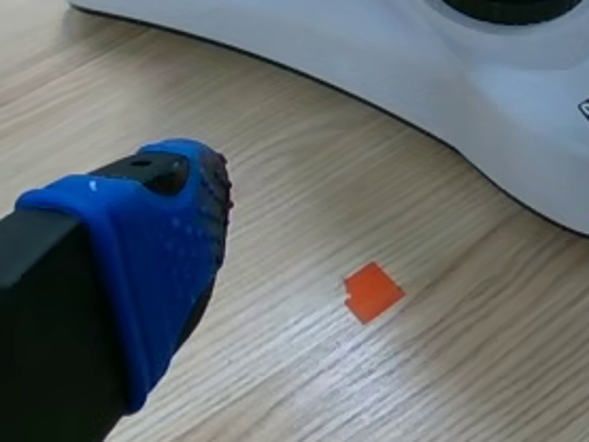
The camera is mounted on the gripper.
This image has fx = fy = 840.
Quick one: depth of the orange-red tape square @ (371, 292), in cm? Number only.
32.1
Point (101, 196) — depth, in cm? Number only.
9.9
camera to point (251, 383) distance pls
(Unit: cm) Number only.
31.0
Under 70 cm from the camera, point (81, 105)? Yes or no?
Yes
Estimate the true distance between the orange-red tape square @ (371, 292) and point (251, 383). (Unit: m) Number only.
0.055
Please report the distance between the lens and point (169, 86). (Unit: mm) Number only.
385
